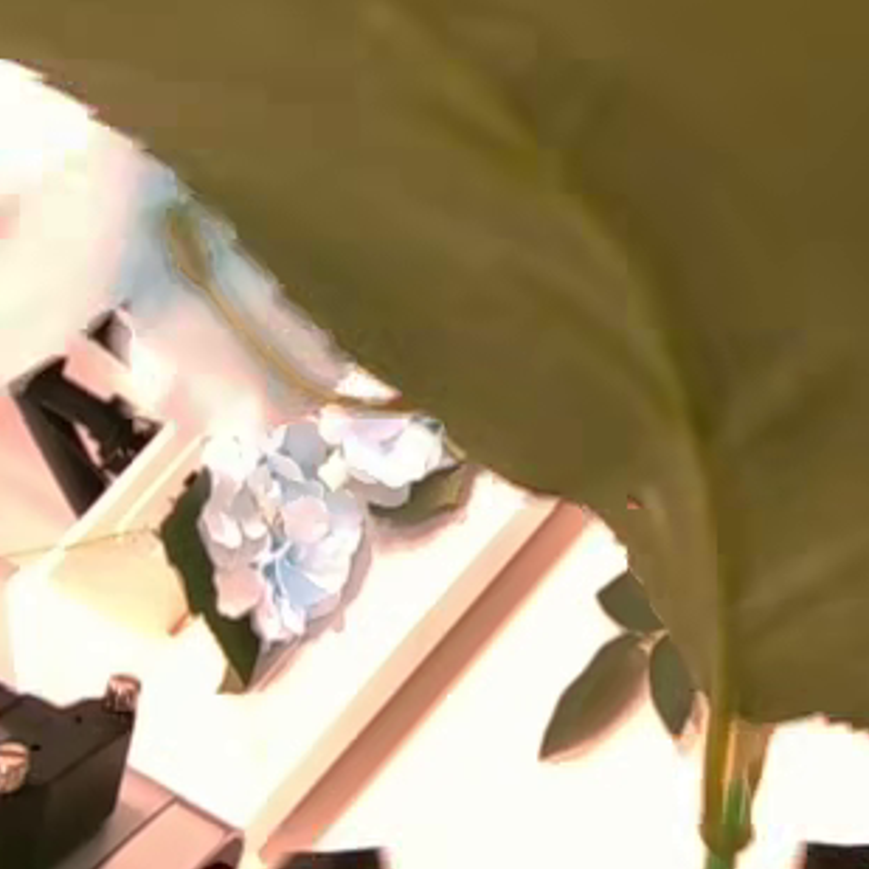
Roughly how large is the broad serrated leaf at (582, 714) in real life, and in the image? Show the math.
Real size ~ 7.2 cm
Endpoints: (546, 758), (642, 644)
Size in pixels = sqrt((642 - 546)**2 + (758 - 644)**2) = 149 px
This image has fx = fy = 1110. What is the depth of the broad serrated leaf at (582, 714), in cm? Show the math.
Distance from the camera = focal length * real size / size in pixels = 1110 * 7.2 / 149 = 53.6 cm
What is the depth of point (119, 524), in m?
0.762
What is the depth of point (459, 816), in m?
0.544
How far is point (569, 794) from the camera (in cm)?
51.1
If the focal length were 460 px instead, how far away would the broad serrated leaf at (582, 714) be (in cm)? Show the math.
Distance from the camera = focal length * real size / size in pixels = 460 * 7.2 / 149 = 22.2 cm
